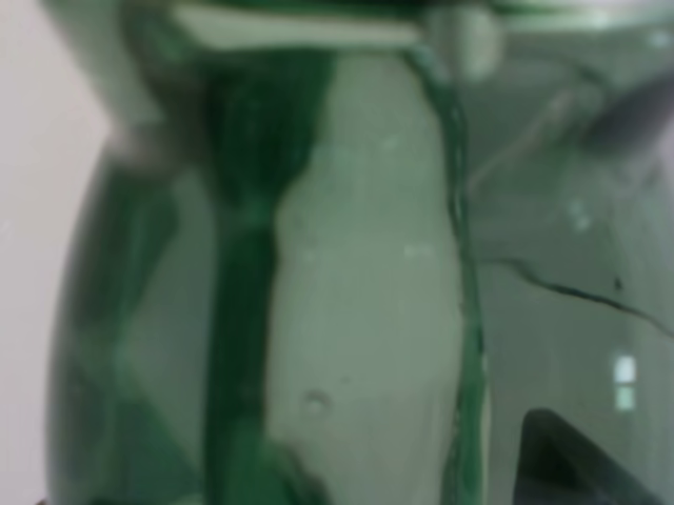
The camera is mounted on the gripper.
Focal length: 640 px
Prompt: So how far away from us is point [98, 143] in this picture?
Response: Depth: 18.4 centimeters.

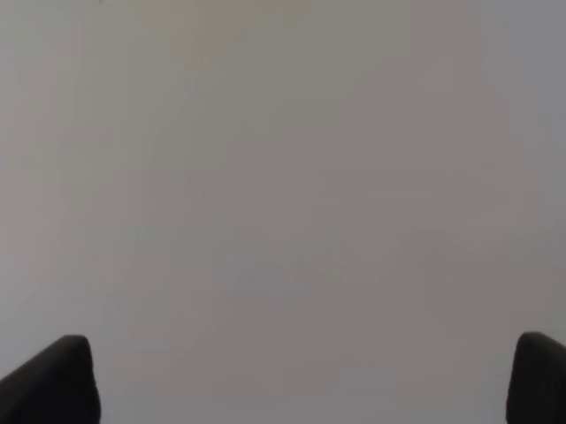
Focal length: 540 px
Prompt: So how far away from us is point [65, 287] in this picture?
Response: Depth: 37.9 centimeters.

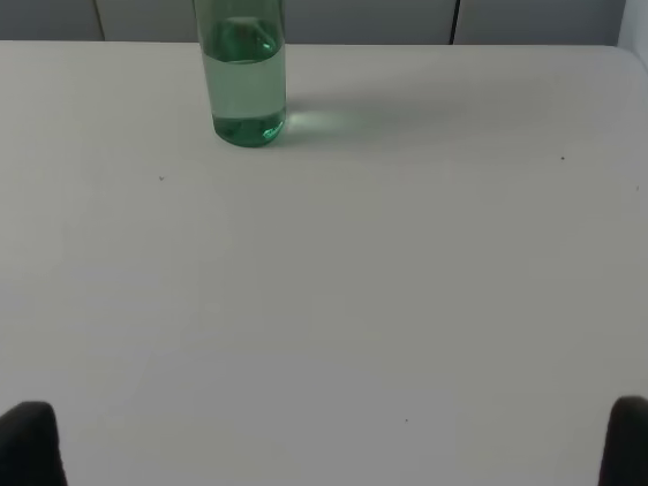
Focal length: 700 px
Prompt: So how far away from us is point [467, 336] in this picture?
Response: Depth: 40.9 centimeters.

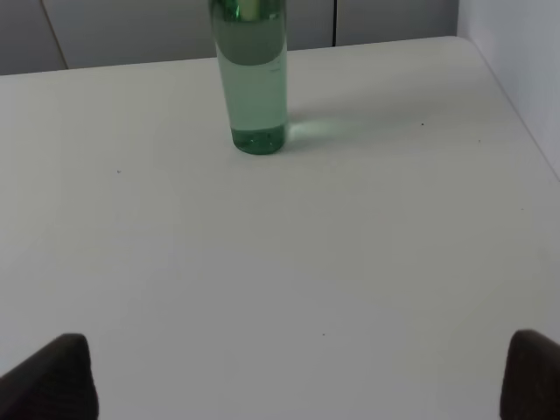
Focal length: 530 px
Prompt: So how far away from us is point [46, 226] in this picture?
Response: Depth: 45.0 centimeters.

